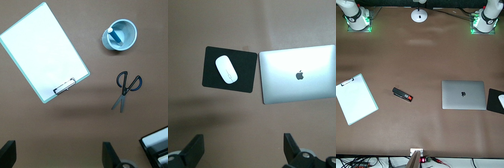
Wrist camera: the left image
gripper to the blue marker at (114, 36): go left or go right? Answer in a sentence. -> In this image, the blue marker at (114, 36) sits on the gripper's right.
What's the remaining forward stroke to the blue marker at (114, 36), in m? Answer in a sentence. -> Projected onto the approach axis, the distance from the fingertips to the blue marker at (114, 36) comes to 0.318 m.
